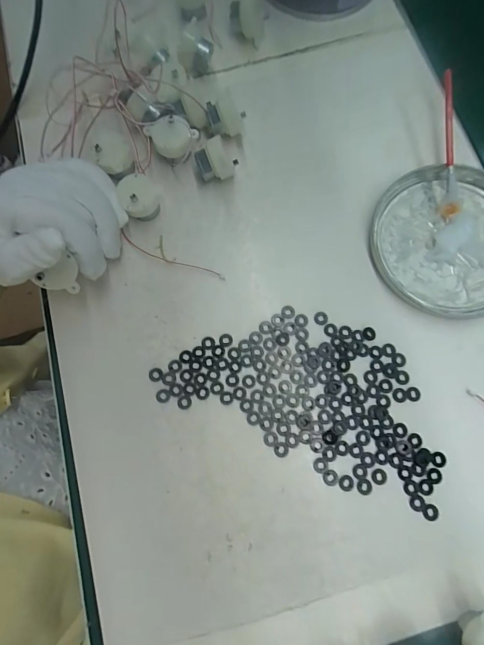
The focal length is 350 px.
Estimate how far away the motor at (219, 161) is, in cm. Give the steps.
Edges: (205, 141), (232, 177)
True size: about 3.7 cm
Apparent size = sqrt((232 - 205)^2 + (177 - 141)^2) = 45 px
Depth = focal length * true size / apparent size = 350 * 3.7 / 45 = 28.8 cm
